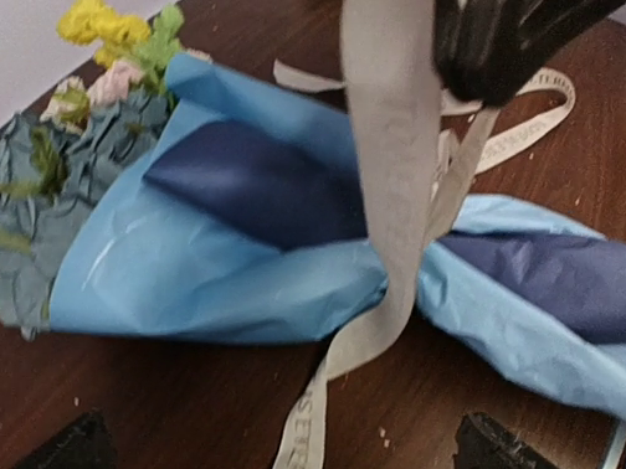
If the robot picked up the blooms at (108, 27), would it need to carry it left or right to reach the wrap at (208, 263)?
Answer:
right
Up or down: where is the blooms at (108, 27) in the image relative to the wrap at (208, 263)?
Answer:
up
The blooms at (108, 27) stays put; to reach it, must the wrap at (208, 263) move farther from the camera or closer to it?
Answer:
farther
